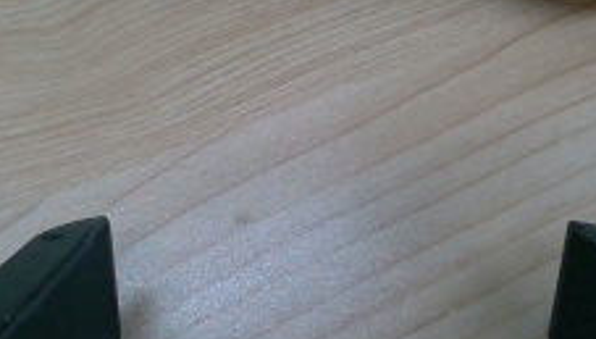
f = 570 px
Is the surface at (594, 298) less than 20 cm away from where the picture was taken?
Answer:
yes
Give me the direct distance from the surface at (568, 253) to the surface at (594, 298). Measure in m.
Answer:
about 0.008 m
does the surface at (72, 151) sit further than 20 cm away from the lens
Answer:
no
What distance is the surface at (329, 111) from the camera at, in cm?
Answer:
about 13.0 cm
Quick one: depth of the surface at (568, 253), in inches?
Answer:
about 3.3 in
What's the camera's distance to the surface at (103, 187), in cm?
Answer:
about 11.7 cm
